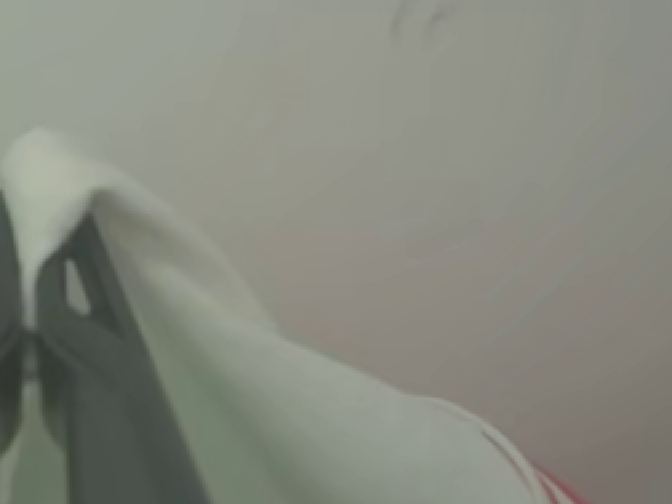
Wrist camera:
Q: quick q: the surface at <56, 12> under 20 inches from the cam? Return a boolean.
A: True
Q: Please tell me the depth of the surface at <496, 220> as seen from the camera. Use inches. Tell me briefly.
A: Looks like 11.6 inches.
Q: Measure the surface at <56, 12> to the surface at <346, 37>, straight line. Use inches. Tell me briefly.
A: About 3.5 inches, straight-line.
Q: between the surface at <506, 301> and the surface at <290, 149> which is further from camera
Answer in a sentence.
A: The surface at <506, 301> is the more distant one.
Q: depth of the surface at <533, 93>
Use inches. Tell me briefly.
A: About 11.0 inches.
